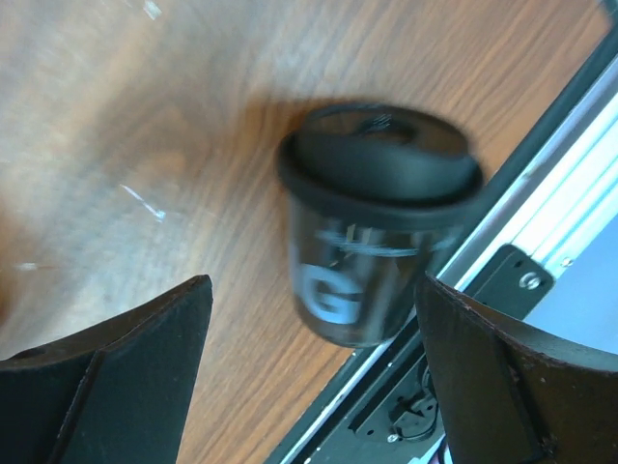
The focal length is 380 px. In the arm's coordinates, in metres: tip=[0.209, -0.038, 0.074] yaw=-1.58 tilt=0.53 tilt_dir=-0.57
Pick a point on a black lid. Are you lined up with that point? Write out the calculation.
Black lid: at (380, 166)
Going straight down, the gripper lands at: (276, 219)
Error right in the picture ≈ 0.030 m
Error up in the picture ≈ 0.042 m
Picture right, in the arm's axes = (cos(yaw), sin(yaw)) = (cos(-1.58), sin(-1.58)) = (-0.009, -1.000)
Picture up, in the arm's axes = (-sin(yaw), cos(yaw)) = (1.000, -0.009)
Move = error right × picture right + error up × picture up = 0.030 × (-0.009, -1.000) + 0.042 × (1.000, -0.009) = (0.042, -0.030) m
Goal = tip + move = (0.209, -0.038) + (0.042, -0.030) = (0.251, -0.068) m
Distance to move = √(0.042² + (-0.030)²) = 0.052 m
Lined up (within 0.02 m)? 0.052 ≥ 0.02, so no
